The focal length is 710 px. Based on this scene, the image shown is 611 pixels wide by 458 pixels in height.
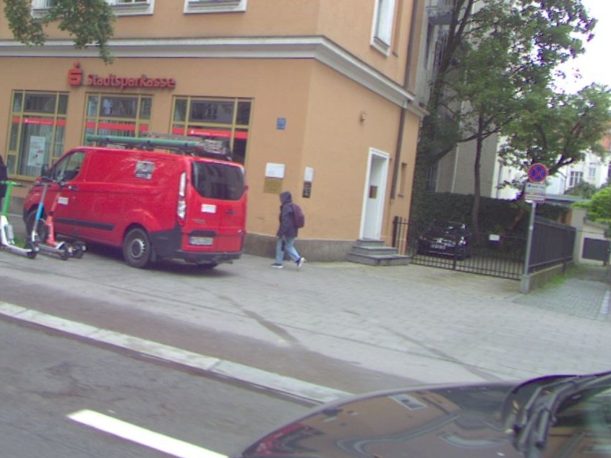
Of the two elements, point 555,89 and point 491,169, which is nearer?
point 555,89

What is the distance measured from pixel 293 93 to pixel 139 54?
4535mm

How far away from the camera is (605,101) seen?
1244 inches

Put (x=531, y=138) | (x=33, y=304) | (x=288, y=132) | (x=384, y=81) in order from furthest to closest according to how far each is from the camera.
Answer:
(x=531, y=138) > (x=384, y=81) > (x=288, y=132) > (x=33, y=304)

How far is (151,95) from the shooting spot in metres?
17.9

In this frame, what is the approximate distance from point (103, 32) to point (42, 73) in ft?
22.7

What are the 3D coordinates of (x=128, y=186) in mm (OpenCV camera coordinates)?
(-3043, -709, 11986)

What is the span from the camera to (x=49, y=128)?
20172mm

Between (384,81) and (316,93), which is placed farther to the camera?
(384,81)

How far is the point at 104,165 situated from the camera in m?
12.5

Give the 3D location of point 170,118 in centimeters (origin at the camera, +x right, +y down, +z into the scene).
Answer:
(-341, -269, 1768)

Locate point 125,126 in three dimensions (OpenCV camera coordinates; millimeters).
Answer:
(-4714, -2595, 18223)

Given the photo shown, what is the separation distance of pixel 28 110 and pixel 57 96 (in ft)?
3.81

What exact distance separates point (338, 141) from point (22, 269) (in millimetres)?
9826

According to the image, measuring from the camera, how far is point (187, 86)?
1748cm

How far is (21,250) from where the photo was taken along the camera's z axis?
11.1 metres

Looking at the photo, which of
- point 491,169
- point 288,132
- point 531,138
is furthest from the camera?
point 491,169

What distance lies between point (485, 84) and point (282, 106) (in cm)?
1638

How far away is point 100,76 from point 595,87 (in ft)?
72.1

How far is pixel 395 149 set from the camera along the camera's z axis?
73.4ft

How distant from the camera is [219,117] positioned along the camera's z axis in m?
21.0

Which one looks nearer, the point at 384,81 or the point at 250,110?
the point at 250,110

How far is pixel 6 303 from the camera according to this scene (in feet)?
24.5
